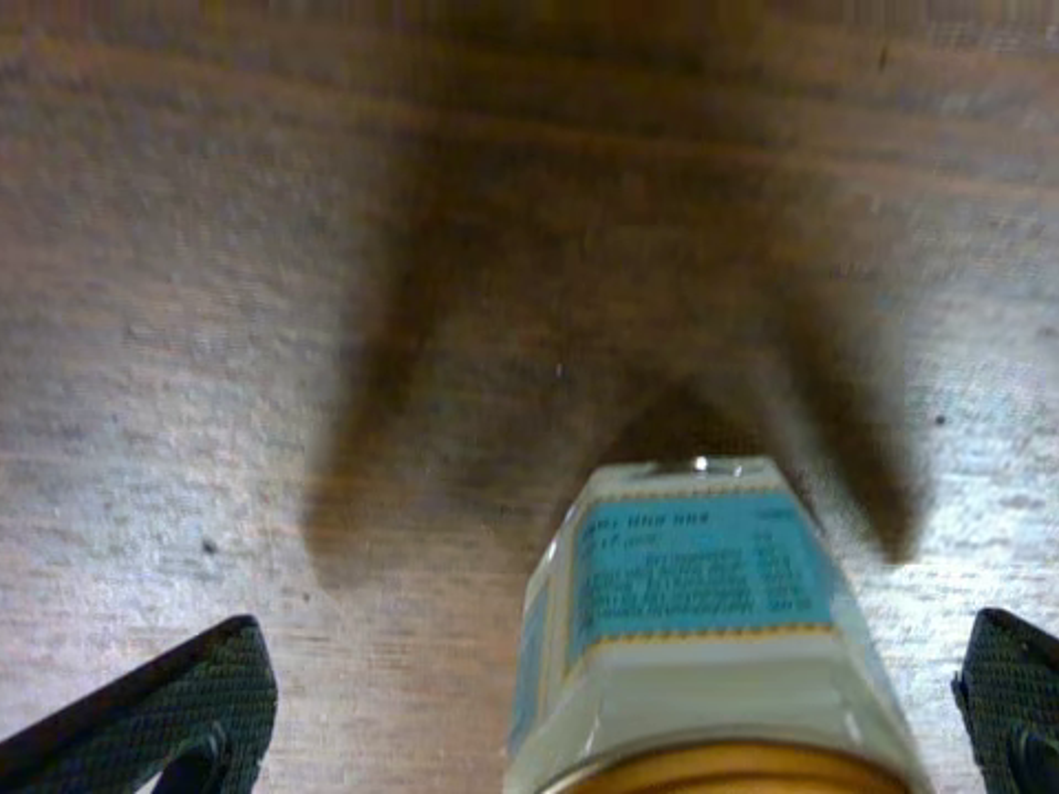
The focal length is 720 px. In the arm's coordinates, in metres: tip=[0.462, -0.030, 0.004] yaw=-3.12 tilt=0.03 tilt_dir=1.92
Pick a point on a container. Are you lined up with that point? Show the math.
Container: pixel (702, 684)
Spot straight below the gripper: (616, 587)
Offset right in the image ~ 0.008 m
Offset up in the image ~ 0.024 m (measured parallel to the ground, though from here the point appears below the landing spot)
Image right, in the arm's axes = (cos(yaw), sin(yaw)) = (cos(-3.12), sin(-3.12)) = (-1.000, -0.022)
Image up, in the arm's axes = (-sin(yaw), cos(yaw)) = (0.022, -1.000)
Move = offset right * image right + offset up * image up = 0.008 * (-1.000, -0.022) + 0.024 * (0.022, -1.000) = (-0.007, -0.024) m
New position = tip + move = (0.462, -0.030) + (-0.007, -0.024) = (0.455, -0.054) m
Distance to move = sqrt((-0.007)**2 + (-0.024)**2) = 0.025 m
Lined up (within 0.02 m)? 0.025 >= 0.02, so no
